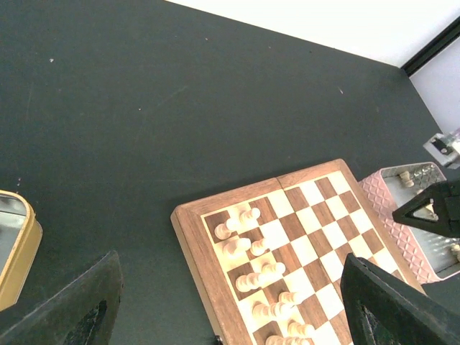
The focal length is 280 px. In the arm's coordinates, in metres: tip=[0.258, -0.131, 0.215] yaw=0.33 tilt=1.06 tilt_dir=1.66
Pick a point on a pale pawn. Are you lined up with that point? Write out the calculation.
Pale pawn: at (237, 247)
Going straight down, the gripper lands at: (142, 320)
Error right in the picture ≈ 0.074 m
Error up in the picture ≈ 0.065 m
Picture right, in the arm's axes = (cos(yaw), sin(yaw)) = (cos(0.33), sin(0.33)) = (0.946, 0.324)
Picture up, in the arm's axes = (-sin(yaw), cos(yaw)) = (-0.324, 0.946)
Move = error right × picture right + error up × picture up = 0.074 × (0.946, 0.324) + 0.065 × (-0.324, 0.946) = (0.049, 0.085) m
New position = tip + move = (0.258, -0.131) + (0.049, 0.085) = (0.307, -0.046) m
Distance to move = √(0.049² + 0.085²) = 0.098 m
Lined up (within 0.02 m)? 0.098 ≥ 0.02, so no
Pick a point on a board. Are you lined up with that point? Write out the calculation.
Board: at (317, 218)
Going straight down, the gripper lands at: (142, 320)
Error right in the picture ≈ 0.195 m
Error up in the picture ≈ 0.126 m
Picture right, in the arm's axes = (cos(yaw), sin(yaw)) = (cos(0.33), sin(0.33)) = (0.946, 0.324)
Picture up, in the arm's axes = (-sin(yaw), cos(yaw)) = (-0.324, 0.946)
Move = error right × picture right + error up × picture up = 0.195 × (0.946, 0.324) + 0.126 × (-0.324, 0.946) = (0.144, 0.182) m
New position = tip + move = (0.258, -0.131) + (0.144, 0.182) = (0.402, 0.051) m
Distance to move = √(0.144² + 0.182²) = 0.232 m
Lined up (within 0.02 m)? 0.232 ≥ 0.02, so no
